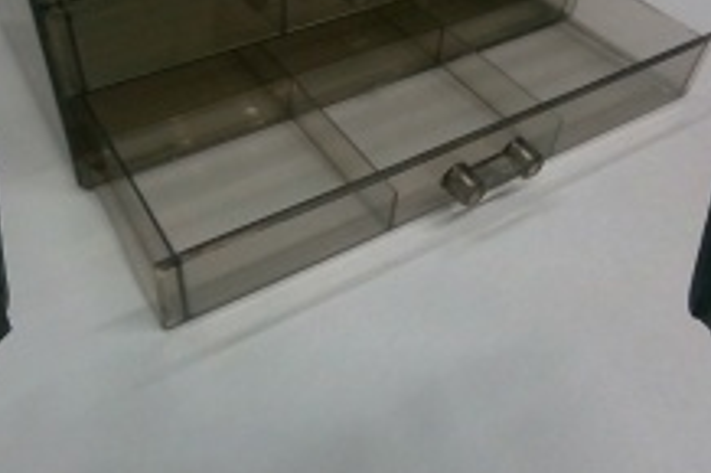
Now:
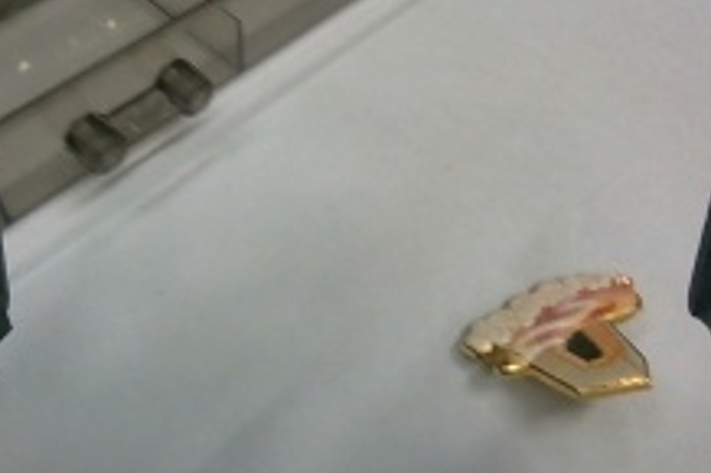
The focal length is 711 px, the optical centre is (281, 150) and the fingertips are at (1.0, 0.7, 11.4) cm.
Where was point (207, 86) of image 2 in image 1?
[539, 160]
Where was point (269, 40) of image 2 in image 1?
[573, 137]
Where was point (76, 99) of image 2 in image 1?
[456, 152]
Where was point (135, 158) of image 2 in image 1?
[473, 202]
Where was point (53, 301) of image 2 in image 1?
[422, 286]
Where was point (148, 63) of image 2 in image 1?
[502, 137]
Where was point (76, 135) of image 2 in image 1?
[450, 176]
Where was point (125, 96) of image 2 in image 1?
[484, 156]
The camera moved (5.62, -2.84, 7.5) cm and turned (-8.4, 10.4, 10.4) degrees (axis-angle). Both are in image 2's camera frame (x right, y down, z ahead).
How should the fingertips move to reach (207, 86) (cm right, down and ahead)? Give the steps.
In image 1: (539, 160)
Lens distortion: small
Without the rotation = (539, 160) rotated by (8.4, -10.4, -10.4) degrees = (392, 24)
Parallax in x = 392 − 207 = 185 px
Pixels from centre = 392 − 281 = 111 px
Depth = (focal length × move right − pixels from centre × move ahead) / parallax = (711 × 5.62 − 111 × 7.5) / 185 = (3995.82 − 832.5) / 185 = 3163.32 / 185 = 17.1 cm
Right of the camera = (x − centre x) × depth / focal length = (207 − 281) × 17.1 / 711 = -1.8 cm
Down from the camera = (y − centre y) × depth / focal length = (86 − 150) × 17.1 / 711 = -1.5 cm
Offset = (right, down, depth) − fingertips = (-1.8, -1.5, 17.1) − (1.0, 0.7, 11.4) = (-2.8, -2.2, 5.7) cm
Is that point where the fingertips would close? no
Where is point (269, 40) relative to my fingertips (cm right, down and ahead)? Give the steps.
In image 1: (573, 137)
Lens distortion: small
Without the rotation = (573, 137) rotated by (8.4, -10.4, -10.4) degrees = (419, -4)
Parallax in x = 419 − 269 = 150 px
Pixels from centre = 419 − 281 = 138 px
Depth = (focal length × move right − pixels from centre × move ahead) / parallax = (711 × 5.62 − 138 × 7.5) / 150 = (3995.82 − 1035) / 150 = 2960.82 / 150 = 19.7 cm
Right of the camera = (x − centre x) × depth / focal length = (269 − 281) × 19.7 / 711 = -0.3 cm
Down from the camera = (y − centre y) × depth / focal length = (40 − 150) × 19.7 / 711 = -3.0 cm
Offset = (right, down, depth) − fingertips = (-0.3, -3.0, 19.7) − (1.0, 0.7, 11.4) = (-1.3, -3.7, 8.3) cm
Is that point where the fingertips would close? no
